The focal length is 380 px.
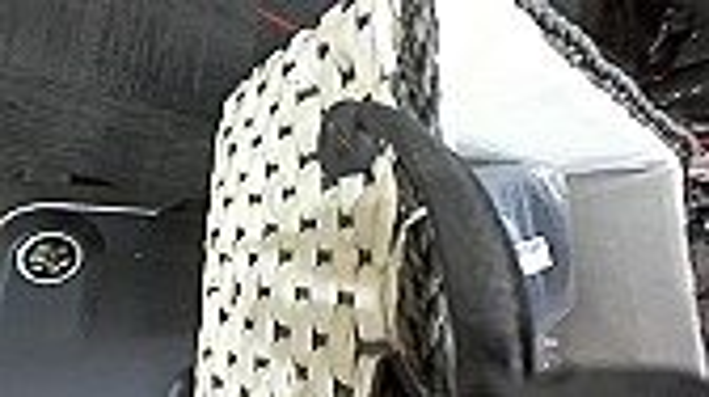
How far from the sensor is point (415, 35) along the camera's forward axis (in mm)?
152

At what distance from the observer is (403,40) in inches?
5.94
